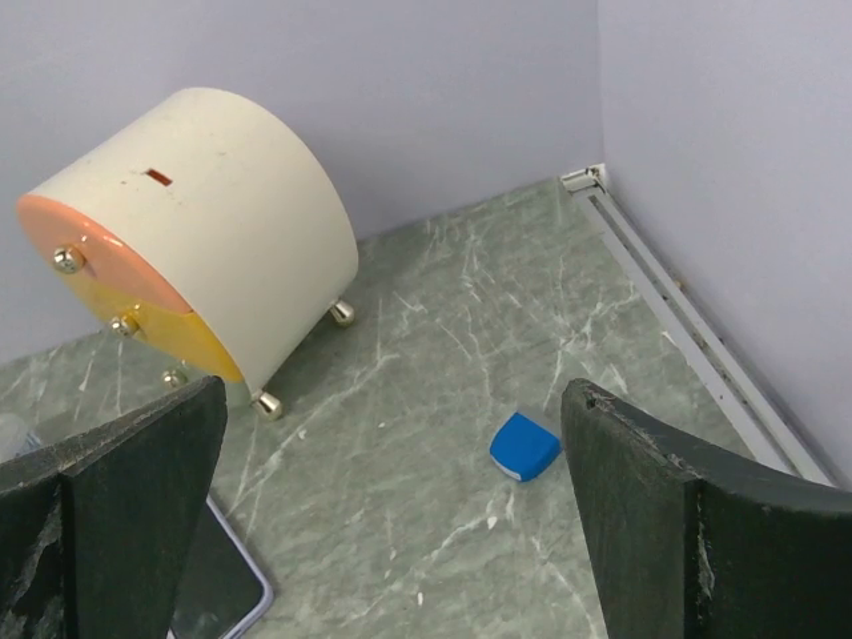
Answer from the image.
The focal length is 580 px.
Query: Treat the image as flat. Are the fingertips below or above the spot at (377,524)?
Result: In the image, the fingertips are above the spot at (377,524).
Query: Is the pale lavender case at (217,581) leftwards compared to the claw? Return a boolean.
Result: True
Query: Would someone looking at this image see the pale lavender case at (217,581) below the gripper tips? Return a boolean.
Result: True.
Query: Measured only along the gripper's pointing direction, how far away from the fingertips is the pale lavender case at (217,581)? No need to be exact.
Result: Around 5 centimetres forward.
